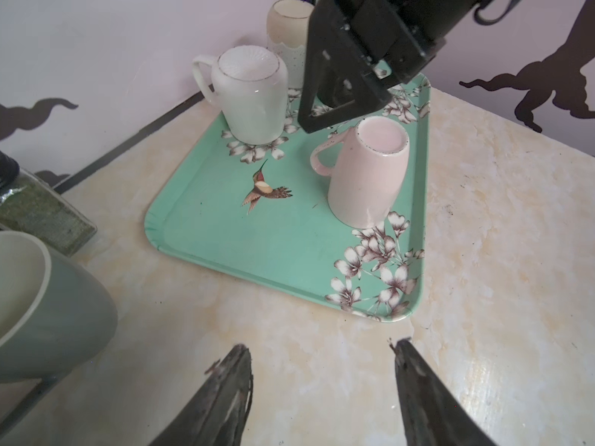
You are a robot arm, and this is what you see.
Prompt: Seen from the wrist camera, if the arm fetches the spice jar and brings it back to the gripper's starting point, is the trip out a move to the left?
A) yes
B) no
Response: A

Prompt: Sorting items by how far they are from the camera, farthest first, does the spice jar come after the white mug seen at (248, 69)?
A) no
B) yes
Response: B

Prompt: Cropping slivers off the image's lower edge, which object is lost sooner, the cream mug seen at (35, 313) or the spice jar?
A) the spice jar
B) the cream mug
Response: B

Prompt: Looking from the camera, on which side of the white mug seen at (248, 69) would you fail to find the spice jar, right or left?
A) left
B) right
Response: B

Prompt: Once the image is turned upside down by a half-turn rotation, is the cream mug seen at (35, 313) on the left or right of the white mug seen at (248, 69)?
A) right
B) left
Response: A

